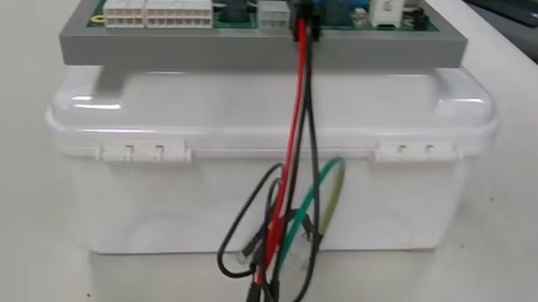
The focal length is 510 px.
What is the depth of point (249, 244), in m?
0.31
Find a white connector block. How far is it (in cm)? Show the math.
Position in the image: (268, 17)
Edge pixels: (258, 16), (290, 16)
Apparent size = 290 - 258 = 32 px
Real size ≈ 1.6 cm
Distance = focal length * real size / apparent size = 510 * 1.6 / 32 = 25.5 cm
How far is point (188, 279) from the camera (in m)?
0.30
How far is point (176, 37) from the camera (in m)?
0.24
